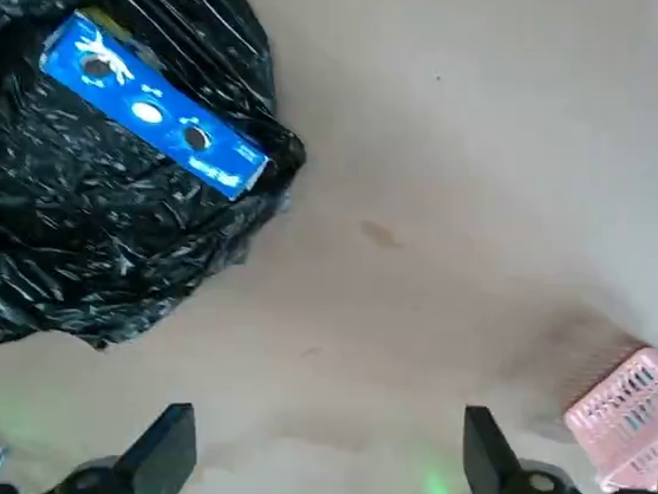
fingertip distance (the blue packet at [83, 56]) (cm): 33.2
fingertips to the wrinkled black bag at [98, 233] along approach axis (cm): 31.5
up-down alignment to the wrinkled black bag, tool frame (cm): 4.1 up
the wrinkled black bag left/right of gripper: left
